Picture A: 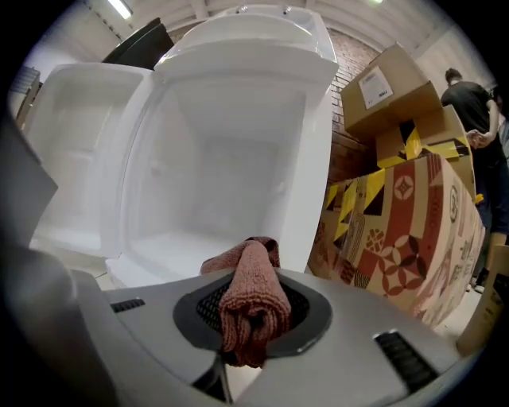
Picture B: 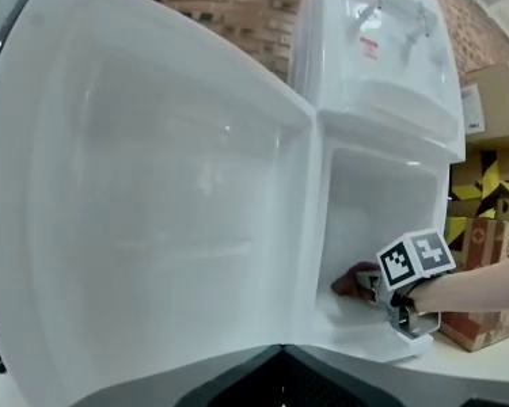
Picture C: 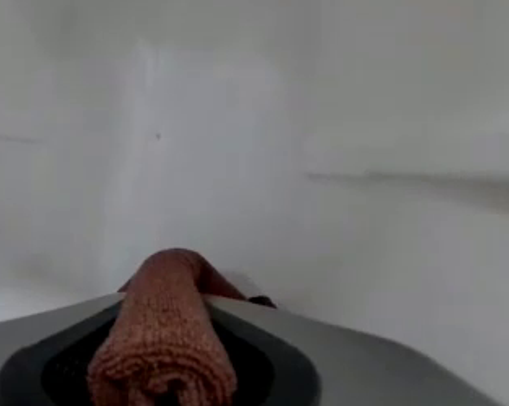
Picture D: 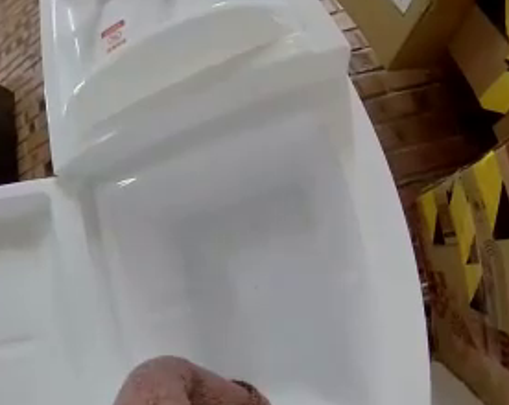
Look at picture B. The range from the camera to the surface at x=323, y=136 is 260 millimeters.
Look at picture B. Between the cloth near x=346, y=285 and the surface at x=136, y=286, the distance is 398 millimeters.
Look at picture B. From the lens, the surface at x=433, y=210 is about 298 millimeters away.
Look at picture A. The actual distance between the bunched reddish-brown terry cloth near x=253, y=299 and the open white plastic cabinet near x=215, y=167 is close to 306 millimeters.
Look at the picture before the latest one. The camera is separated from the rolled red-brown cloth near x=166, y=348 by 56 millimeters.
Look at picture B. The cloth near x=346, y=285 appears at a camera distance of 387 millimeters.
